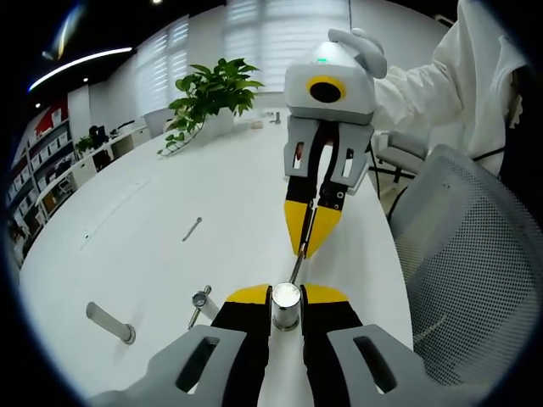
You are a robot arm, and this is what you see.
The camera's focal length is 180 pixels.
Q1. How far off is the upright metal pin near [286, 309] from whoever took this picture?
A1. approximately 11.1 cm

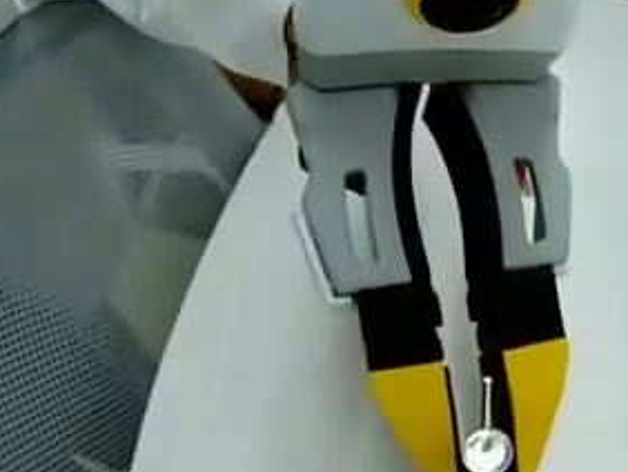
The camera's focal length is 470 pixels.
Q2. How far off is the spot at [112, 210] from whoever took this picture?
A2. approximately 26.5 cm

